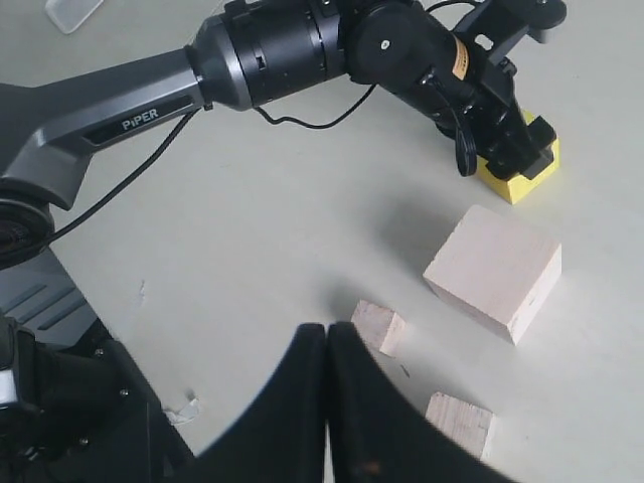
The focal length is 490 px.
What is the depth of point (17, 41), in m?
1.137
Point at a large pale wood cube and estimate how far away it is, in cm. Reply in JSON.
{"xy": [492, 271], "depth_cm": 41.0}
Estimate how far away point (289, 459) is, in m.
0.065
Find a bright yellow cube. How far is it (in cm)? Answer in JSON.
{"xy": [524, 178], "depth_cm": 47.7}
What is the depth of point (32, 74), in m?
1.046
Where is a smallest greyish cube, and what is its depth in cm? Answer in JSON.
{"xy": [378, 325], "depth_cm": 47.6}
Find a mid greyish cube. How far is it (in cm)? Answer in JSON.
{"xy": [461, 423], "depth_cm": 40.4}
